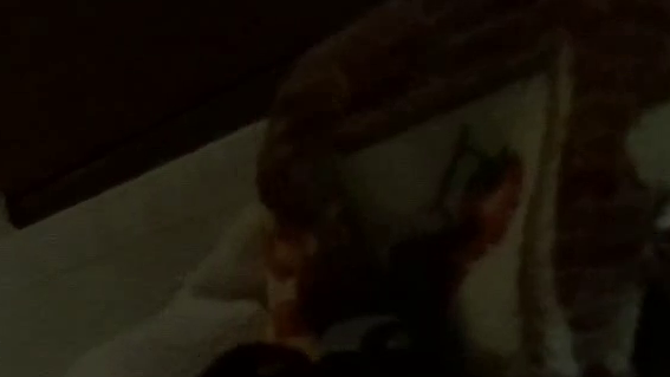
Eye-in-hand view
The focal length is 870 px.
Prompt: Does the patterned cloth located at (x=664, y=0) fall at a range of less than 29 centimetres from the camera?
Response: yep

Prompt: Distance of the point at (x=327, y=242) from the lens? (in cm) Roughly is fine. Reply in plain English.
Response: The camera sees the point at (x=327, y=242) at a depth of 14 centimetres.

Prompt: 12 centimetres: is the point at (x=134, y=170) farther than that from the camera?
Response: yep

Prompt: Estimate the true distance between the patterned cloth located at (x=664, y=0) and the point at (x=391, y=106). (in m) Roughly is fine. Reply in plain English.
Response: The point at (x=391, y=106) lies at a distance from the patterned cloth located at (x=664, y=0) of about 0.04 metres.

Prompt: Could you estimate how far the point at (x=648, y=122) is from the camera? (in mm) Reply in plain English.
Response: Looking through the camera, the point at (x=648, y=122) is about 126 millimetres away.

